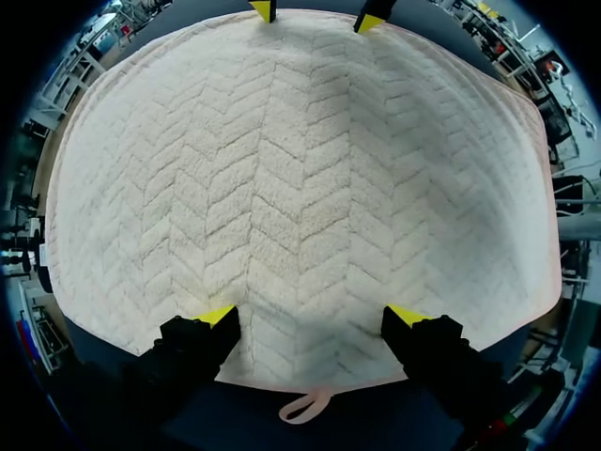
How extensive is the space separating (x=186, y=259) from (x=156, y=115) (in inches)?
4.48

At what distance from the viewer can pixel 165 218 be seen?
0.316ft

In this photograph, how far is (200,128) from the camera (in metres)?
0.10

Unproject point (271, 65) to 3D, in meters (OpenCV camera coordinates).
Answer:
(-0.026, -0.121, 0.104)

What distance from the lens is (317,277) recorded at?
0.10m

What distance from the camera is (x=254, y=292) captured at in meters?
0.10

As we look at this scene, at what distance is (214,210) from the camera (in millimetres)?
99

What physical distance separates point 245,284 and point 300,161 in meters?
0.07

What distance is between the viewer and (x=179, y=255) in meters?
0.10

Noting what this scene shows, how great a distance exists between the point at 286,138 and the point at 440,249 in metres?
0.12

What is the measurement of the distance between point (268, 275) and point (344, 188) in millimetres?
61

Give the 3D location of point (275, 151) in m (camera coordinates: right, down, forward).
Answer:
(-0.018, -0.045, 0.102)

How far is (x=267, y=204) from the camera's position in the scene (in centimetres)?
10.1

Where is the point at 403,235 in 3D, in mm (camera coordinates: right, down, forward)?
(55, 1, 106)

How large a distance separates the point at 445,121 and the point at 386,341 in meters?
0.17

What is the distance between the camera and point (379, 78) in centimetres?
11.0

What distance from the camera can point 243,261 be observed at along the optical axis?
9.9 cm

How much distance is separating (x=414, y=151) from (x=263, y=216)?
10.3 cm
